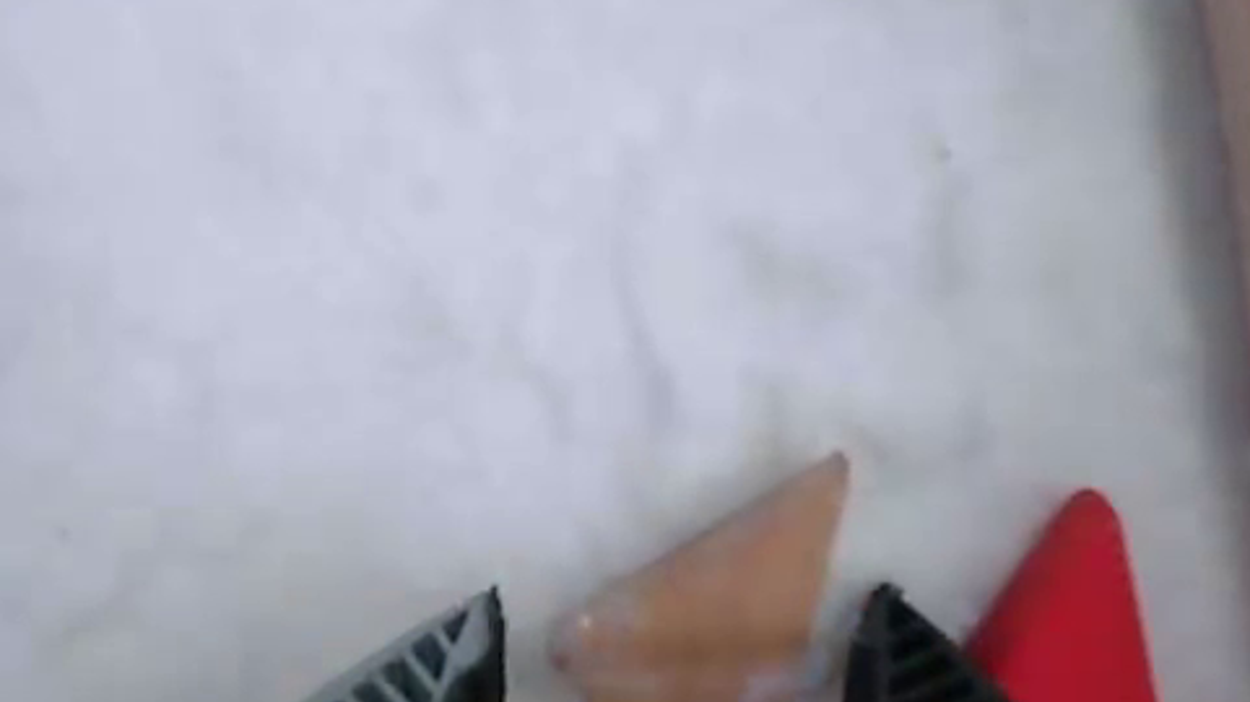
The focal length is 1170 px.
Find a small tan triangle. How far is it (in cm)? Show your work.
Pixel: (679, 646)
Opposite edges: (580, 610), (785, 670)
Span in pixels = sqrt((785 - 580)^2 + (670 - 610)^2) = 214 px
Real span ≈ 2.2 cm
Depth = focal length * real span / span in pixels = 1170 * 2.2 / 214 = 12.0 cm
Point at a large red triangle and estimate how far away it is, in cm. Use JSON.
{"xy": [1058, 643], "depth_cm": 11.5}
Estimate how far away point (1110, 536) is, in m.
0.115
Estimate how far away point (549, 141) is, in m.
0.110
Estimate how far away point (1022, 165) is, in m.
0.109
